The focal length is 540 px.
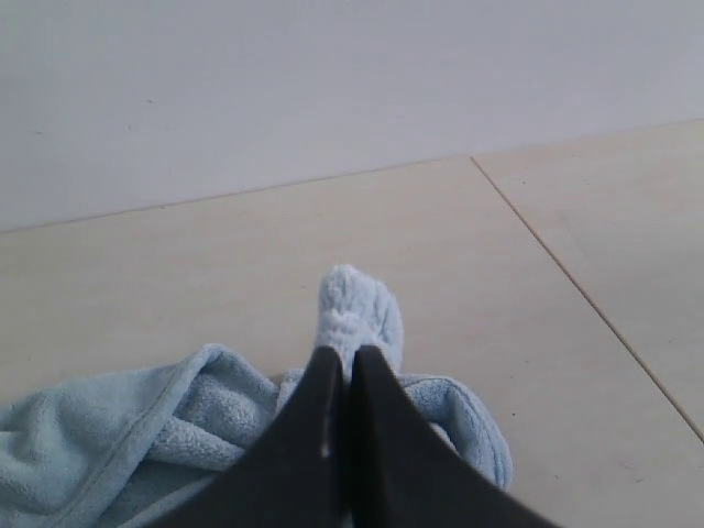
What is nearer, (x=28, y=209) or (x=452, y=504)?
(x=452, y=504)

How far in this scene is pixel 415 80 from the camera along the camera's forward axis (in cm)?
58.5

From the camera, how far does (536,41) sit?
1.948ft

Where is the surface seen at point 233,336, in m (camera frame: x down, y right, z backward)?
(0.080, -0.100, -0.467)

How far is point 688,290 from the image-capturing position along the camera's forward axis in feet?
1.659

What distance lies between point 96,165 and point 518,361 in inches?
17.40

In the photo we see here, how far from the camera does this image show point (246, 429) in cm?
38.3

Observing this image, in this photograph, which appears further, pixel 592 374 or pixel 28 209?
pixel 28 209

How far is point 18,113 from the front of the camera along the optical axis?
1.621ft

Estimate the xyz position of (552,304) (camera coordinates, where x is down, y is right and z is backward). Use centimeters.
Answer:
(5.6, 18.4, -49.5)

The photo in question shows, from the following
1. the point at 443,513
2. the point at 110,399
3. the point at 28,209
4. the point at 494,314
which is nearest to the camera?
the point at 443,513

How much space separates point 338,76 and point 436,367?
0.307 meters

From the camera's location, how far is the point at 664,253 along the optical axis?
0.545 m

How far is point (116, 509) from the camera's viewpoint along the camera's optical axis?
0.348 meters

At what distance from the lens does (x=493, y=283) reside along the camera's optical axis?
20.25 inches

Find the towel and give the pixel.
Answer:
[358, 309]

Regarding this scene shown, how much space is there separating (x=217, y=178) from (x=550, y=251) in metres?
0.361
